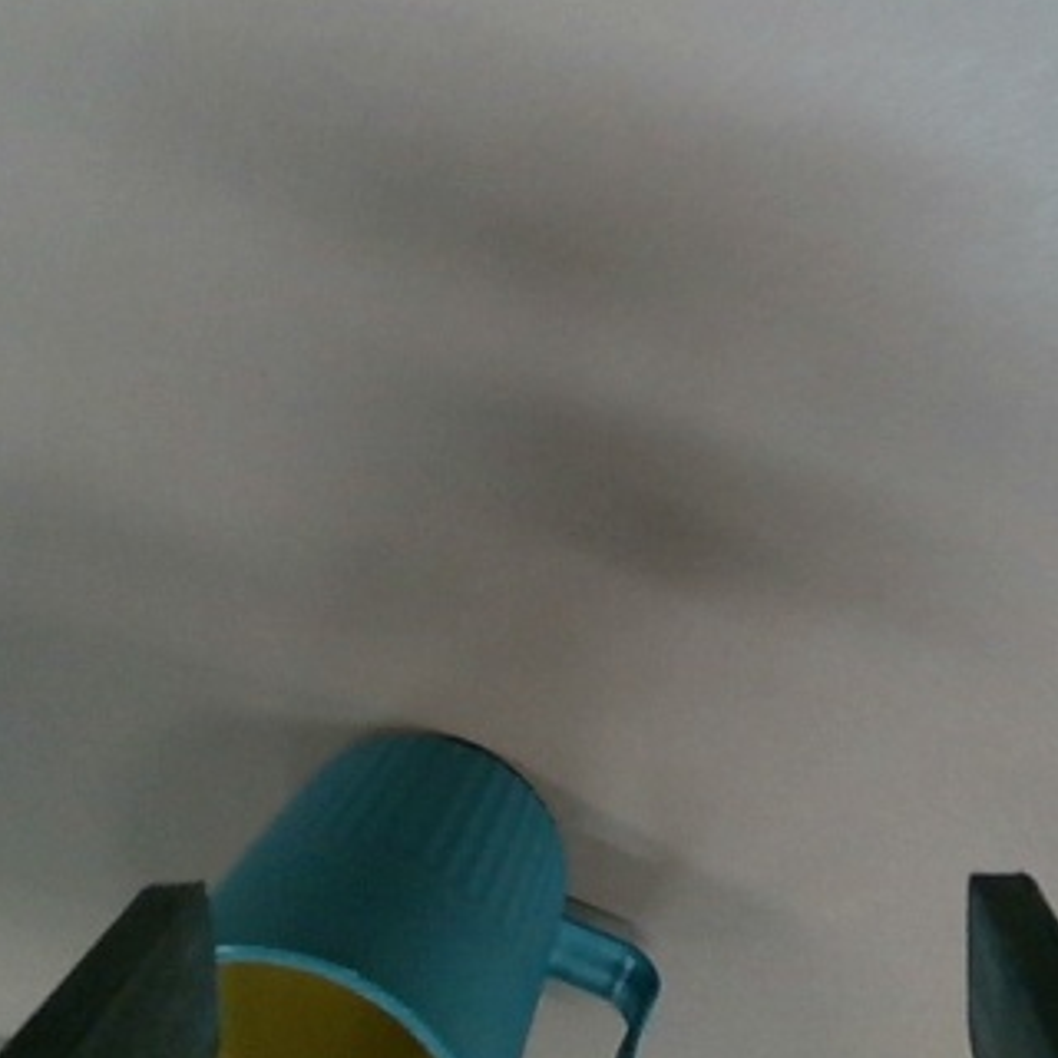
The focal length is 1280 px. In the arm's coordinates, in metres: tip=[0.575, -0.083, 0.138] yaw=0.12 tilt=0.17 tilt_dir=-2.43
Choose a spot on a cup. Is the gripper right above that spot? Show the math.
Cup: pixel (391, 927)
Spot straight below the gripper: (712, 560)
Offset right in the image ≈ -0.056 m
Offset up in the image ≈ -0.054 m
Image right, in the arm's axes = (cos(yaw), sin(yaw)) = (cos(0.12), sin(0.12)) = (0.993, 0.120)
Image up, in the arm's axes = (-sin(yaw), cos(yaw)) = (-0.120, 0.993)
Move = offset right × image right + offset up × image up = -0.056 × (0.993, 0.120) + (-0.054) × (-0.120, 0.993) = (-0.049, -0.060) m
Goal = tip + move = (0.575, -0.083) + (-0.049, -0.060) = (0.526, -0.143) m
Length of the move = √((-0.049)² + (-0.060)²) = 0.077 m
Lined up (within 0.02 m)? 0.077 ≥ 0.02, so no
